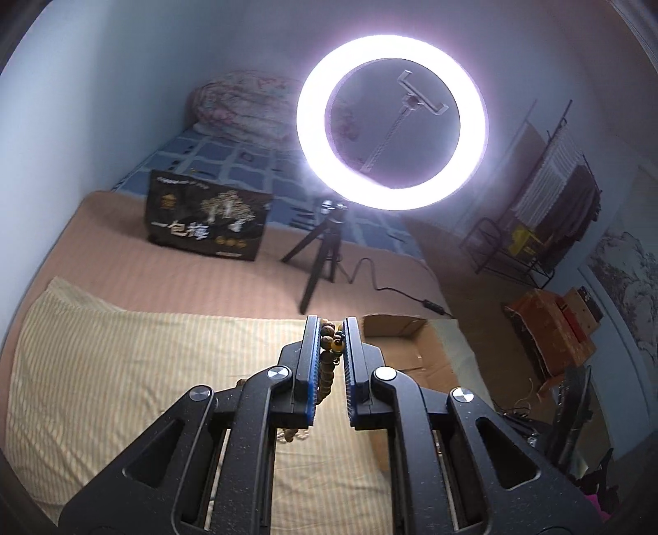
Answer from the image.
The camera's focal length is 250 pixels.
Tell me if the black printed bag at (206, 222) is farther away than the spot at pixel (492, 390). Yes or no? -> no
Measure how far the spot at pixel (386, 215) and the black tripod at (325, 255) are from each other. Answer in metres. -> ~0.605 metres
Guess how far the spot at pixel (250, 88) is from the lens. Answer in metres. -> ~0.810 metres
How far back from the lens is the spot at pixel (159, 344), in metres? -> ~0.285 metres
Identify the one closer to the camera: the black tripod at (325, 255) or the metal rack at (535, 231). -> the black tripod
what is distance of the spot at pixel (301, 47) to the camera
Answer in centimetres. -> ~103.1 centimetres
